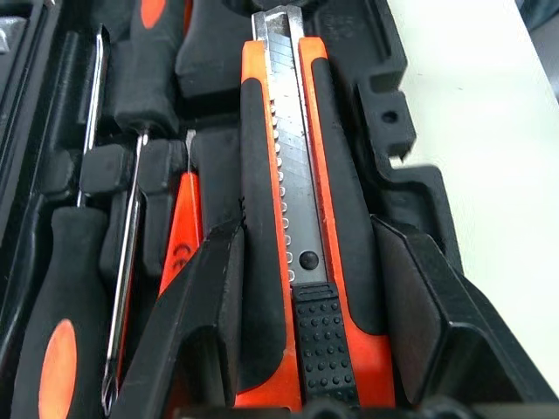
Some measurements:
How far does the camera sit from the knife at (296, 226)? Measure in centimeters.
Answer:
10.4 centimeters
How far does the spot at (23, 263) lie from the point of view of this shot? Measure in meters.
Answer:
0.111 meters
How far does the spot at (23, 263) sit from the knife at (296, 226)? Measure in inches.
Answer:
3.5 inches
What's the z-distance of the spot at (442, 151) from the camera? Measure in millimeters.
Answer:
126 millimeters
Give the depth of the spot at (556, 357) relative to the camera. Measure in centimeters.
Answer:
9.7 centimeters
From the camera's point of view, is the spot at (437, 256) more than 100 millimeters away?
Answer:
no
